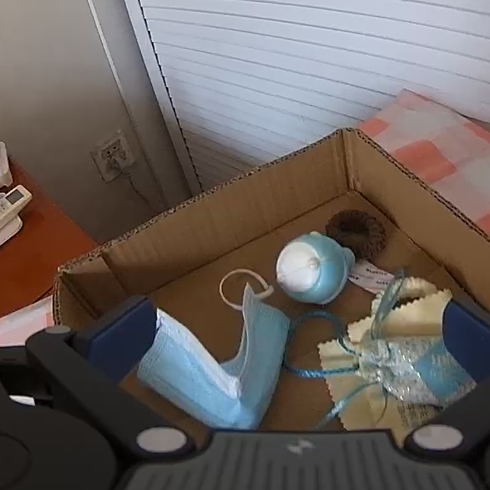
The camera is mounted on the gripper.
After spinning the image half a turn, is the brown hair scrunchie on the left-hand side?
yes
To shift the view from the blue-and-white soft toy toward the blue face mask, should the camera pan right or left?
left
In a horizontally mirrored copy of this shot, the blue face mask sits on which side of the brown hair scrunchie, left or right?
right
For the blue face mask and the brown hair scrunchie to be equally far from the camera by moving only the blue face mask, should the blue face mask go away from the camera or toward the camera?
away from the camera
